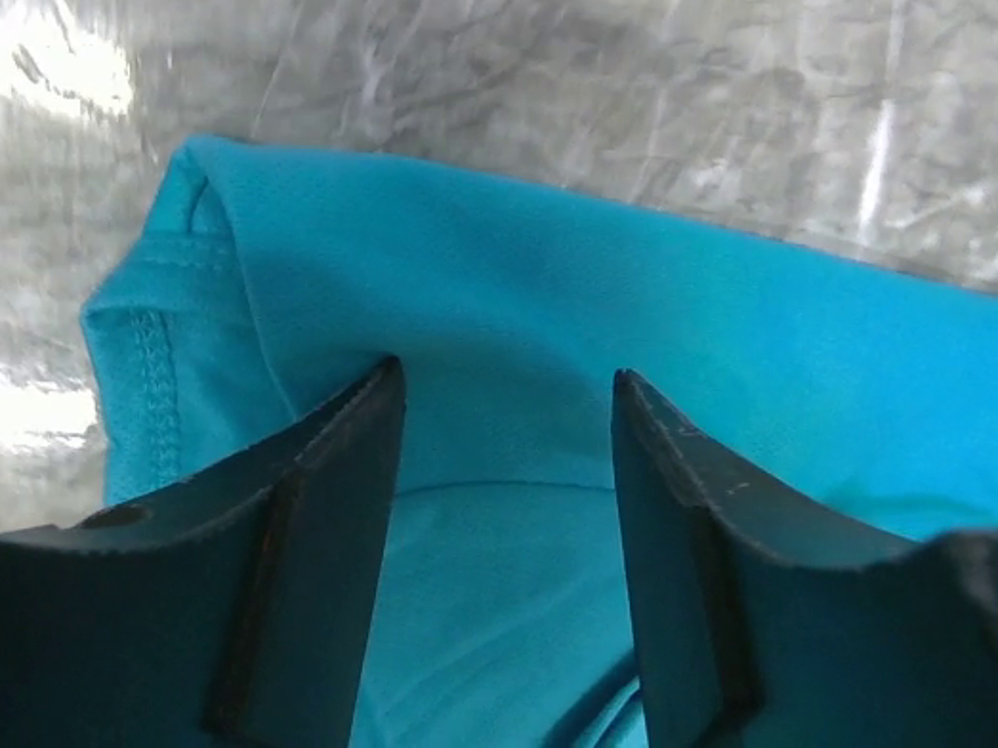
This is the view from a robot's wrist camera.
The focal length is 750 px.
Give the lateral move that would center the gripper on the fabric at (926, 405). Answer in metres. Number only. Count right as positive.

+0.118

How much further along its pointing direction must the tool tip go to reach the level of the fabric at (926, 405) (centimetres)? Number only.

3.1

